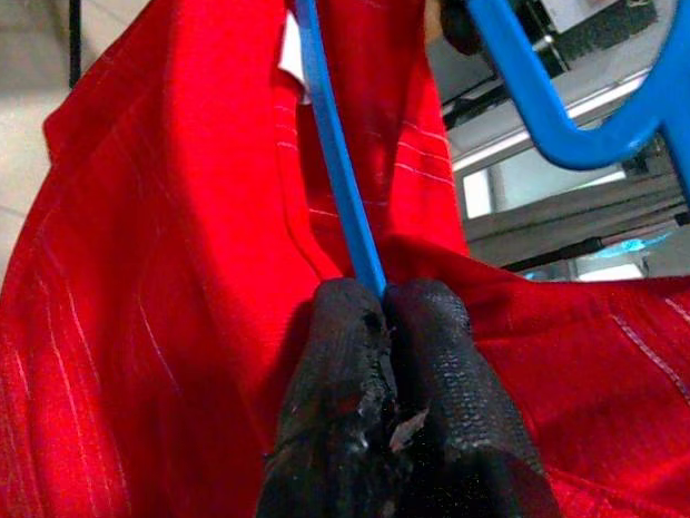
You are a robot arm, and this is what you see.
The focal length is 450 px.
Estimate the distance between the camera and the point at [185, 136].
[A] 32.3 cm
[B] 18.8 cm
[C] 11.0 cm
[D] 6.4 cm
[C]
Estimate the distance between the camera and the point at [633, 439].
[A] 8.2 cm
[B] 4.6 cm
[A]
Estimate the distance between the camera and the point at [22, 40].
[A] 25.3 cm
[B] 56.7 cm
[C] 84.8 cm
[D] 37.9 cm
[C]
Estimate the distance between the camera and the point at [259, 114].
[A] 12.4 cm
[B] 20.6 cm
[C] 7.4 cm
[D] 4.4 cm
[A]
